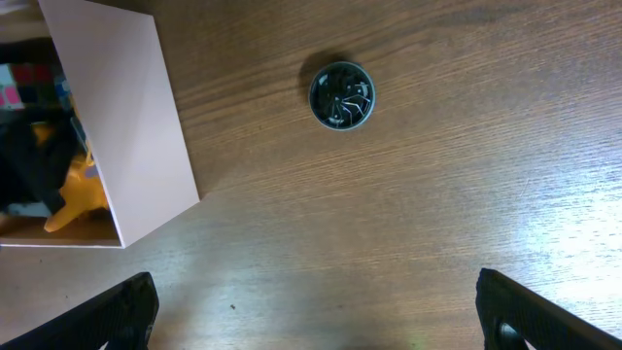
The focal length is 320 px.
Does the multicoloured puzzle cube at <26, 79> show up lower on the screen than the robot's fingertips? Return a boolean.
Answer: False.
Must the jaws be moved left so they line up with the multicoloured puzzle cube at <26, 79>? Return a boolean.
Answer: true
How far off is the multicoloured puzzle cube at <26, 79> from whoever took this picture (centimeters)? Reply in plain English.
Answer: The estimated depth of the multicoloured puzzle cube at <26, 79> from the camera is 30 centimetres.
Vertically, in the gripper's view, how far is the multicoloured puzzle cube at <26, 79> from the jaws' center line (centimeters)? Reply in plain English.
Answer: In the eye-in-hand camera, the up/down gap between the gripper's aim and the multicoloured puzzle cube at <26, 79> is 3 centimetres up.
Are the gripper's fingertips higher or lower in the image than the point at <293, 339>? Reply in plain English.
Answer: In the image, the gripper's fingertips appear higher than the point at <293, 339>.
